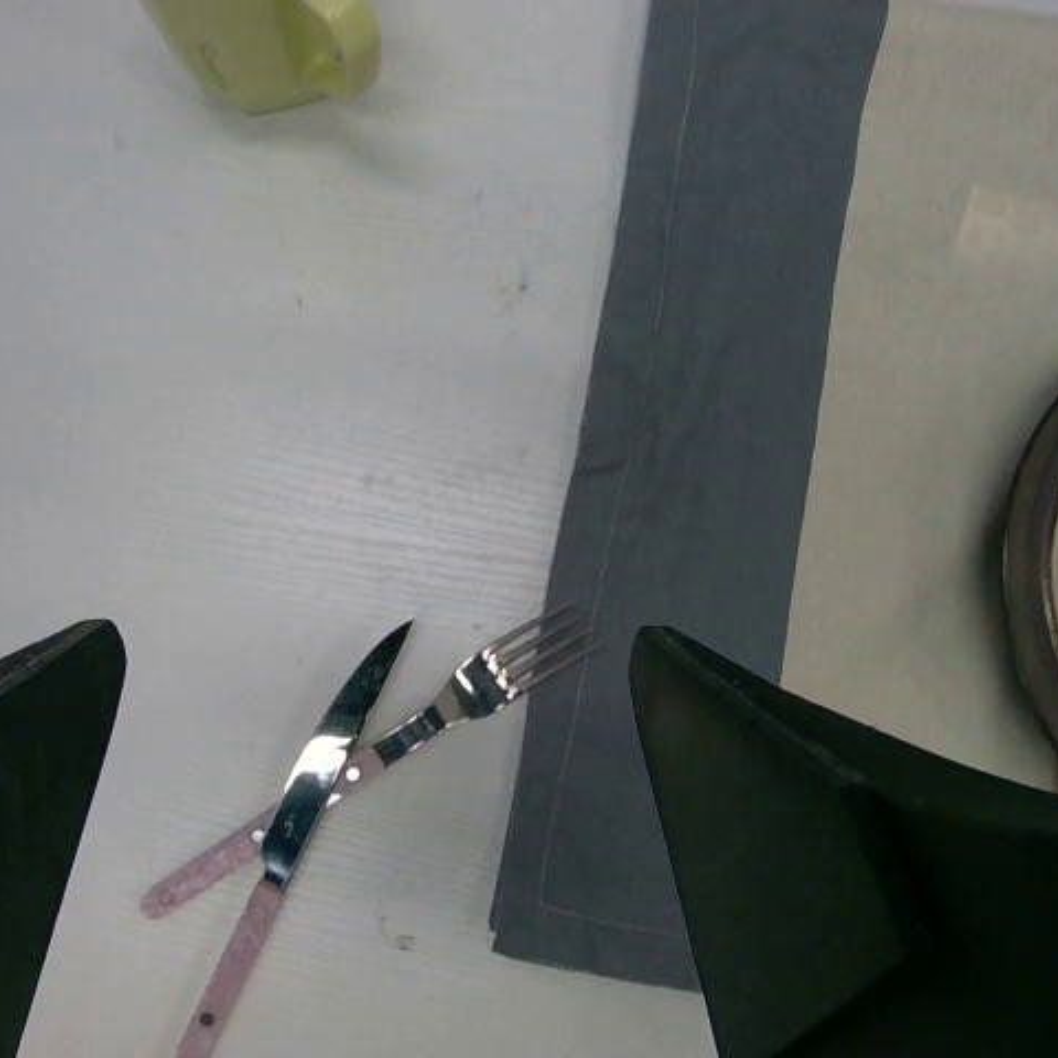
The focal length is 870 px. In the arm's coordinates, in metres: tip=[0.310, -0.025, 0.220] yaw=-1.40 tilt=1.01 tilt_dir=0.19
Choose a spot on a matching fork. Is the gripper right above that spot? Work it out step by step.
Matching fork: pixel (477, 686)
Going straight down, the gripper lands at: (412, 647)
Gap right in the picture ≈ 0.027 m
Gap up in the picture ≈ -0.016 m
Picture right, in the arm's axes = (cos(yaw), sin(yaw)) = (cos(-1.40), sin(-1.40)) = (0.170, -0.985)
Picture up, in the arm's axes = (-sin(yaw), cos(yaw)) = (0.985, 0.170)
Move = gap right × picture right + gap up × picture up = 0.027 × (0.170, -0.985) + (-0.016) × (0.985, 0.170) = (-0.011, -0.029) m
Goal = tip + move = (0.310, -0.025) + (-0.011, -0.029) = (0.299, -0.054) m
Length of the move = √((-0.011)² + (-0.029)²) = 0.031 m
Lined up (within 0.02 m)? 0.031 ≥ 0.02, so no
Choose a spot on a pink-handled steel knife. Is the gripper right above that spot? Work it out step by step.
Pink-handled steel knife: pixel (289, 834)
Going straight down, the gripper lands at: (412, 647)
Gap right in the picture ≈ -0.049 m
Gap up in the picture ≈ -0.074 m
Picture right, in the arm's axes = (cos(yaw), sin(yaw)) = (cos(-1.40), sin(-1.40)) = (0.170, -0.985)
Picture up, in the arm's axes = (-sin(yaw), cos(yaw)) = (0.985, 0.170)
Move = gap right × picture right + gap up × picture up = -0.049 × (0.170, -0.985) + (-0.074) × (0.985, 0.170) = (-0.081, 0.036) m
Goal = tip + move = (0.310, -0.025) + (-0.081, 0.036) = (0.229, 0.011) m
Length of the move = √((-0.081)² + 0.036²) = 0.089 m
Lined up (within 0.02 m)? 0.089 ≥ 0.02, so no
